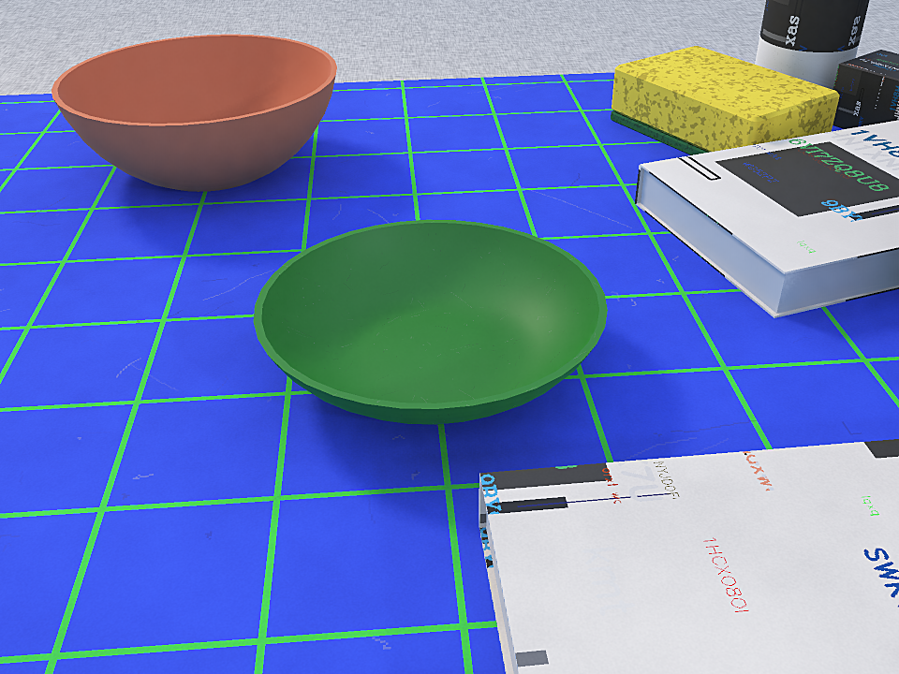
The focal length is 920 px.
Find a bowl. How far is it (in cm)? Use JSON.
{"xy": [430, 319], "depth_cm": 38.4}
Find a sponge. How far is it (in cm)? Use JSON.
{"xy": [716, 101], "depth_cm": 50.7}
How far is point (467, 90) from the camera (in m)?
0.629
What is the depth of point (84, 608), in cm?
26.7
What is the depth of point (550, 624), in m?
0.232
